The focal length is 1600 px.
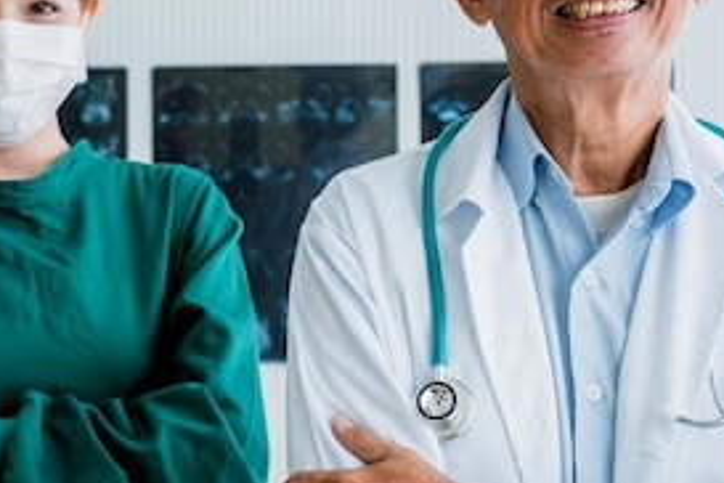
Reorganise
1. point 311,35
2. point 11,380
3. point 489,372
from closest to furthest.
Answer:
point 489,372
point 11,380
point 311,35

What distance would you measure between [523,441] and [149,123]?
1942 millimetres

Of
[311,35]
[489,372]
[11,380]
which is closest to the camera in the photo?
[489,372]

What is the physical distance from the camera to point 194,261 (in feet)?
5.71

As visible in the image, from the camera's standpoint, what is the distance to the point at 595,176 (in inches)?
60.5

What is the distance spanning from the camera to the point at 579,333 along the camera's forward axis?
1.42m

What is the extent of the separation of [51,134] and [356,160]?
1.46 metres

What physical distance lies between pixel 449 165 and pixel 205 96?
1.73 m

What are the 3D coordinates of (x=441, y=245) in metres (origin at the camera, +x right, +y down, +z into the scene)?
(0.07, 0.00, 1.47)

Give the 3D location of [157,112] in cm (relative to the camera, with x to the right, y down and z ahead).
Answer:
(-41, -26, 319)

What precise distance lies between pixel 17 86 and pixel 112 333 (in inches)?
11.3

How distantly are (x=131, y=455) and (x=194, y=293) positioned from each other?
207mm

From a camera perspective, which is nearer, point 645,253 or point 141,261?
point 645,253

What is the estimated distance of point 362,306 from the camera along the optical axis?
145cm

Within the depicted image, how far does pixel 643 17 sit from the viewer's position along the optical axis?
1.47 metres

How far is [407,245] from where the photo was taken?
1.48 metres

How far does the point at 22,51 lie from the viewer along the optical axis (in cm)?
172

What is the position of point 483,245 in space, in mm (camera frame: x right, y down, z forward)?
(109, 4, 1454)

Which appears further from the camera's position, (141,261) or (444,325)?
(141,261)

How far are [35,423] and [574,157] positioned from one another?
0.58m

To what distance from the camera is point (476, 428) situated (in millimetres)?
1388

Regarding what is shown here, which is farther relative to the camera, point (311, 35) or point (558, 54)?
point (311, 35)

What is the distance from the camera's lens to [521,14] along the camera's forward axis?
1480 millimetres
